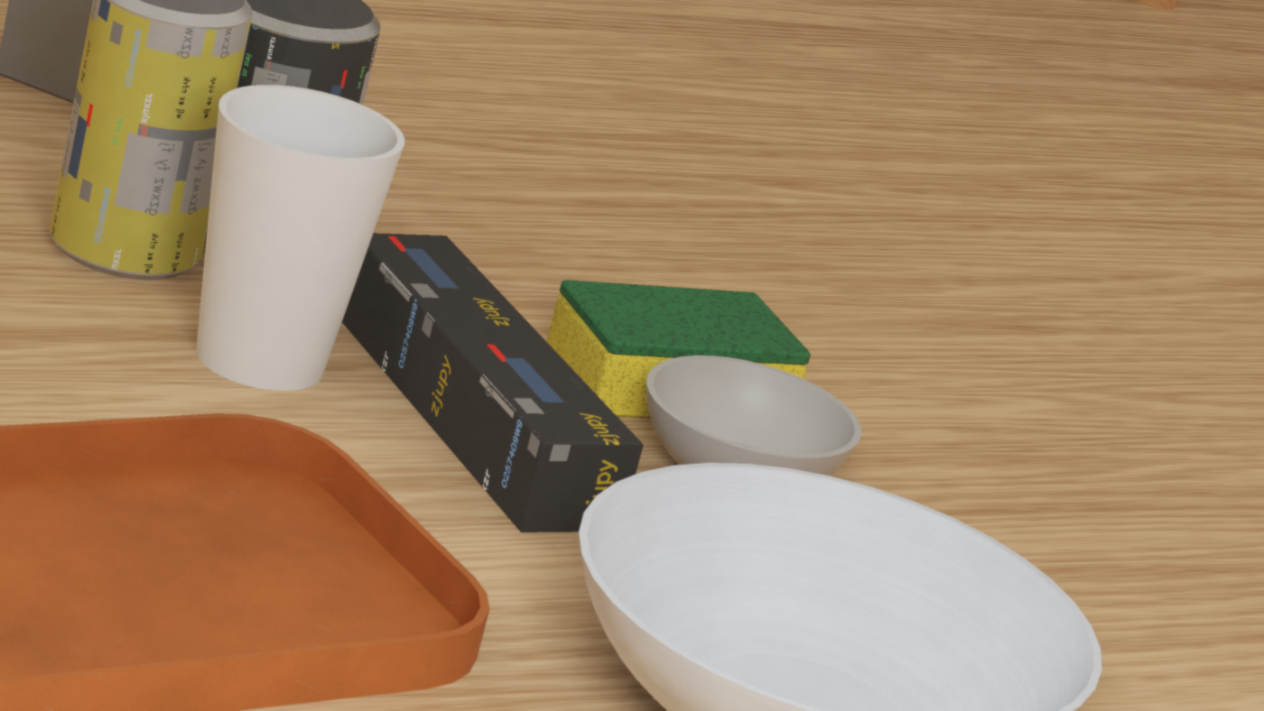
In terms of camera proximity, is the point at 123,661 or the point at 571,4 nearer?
the point at 123,661

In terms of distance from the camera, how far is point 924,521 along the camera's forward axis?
1.344m

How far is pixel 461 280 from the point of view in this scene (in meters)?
1.479

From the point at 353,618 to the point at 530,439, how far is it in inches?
5.07

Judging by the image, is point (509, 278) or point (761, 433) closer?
point (761, 433)

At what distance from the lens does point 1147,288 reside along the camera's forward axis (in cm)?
179.5

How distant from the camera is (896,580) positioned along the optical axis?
1343 mm

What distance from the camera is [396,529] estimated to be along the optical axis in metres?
1.313

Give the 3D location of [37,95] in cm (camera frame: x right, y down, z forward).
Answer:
(-28.2, -12.3, 166.7)

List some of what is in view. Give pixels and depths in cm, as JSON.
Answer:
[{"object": "box", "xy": [487, 383], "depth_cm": 139.1}, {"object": "cup", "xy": [288, 229], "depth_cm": 139.4}]

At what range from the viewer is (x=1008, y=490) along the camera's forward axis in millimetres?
1519

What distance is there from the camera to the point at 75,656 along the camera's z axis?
1193mm

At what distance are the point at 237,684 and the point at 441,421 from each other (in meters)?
0.259

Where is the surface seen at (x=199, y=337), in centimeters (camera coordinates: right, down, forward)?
(-17.7, -0.8, 143.9)

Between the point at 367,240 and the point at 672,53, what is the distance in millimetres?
565

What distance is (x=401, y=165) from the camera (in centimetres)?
169.8

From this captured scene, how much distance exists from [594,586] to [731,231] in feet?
1.715

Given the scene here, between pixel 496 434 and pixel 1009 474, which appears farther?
pixel 1009 474
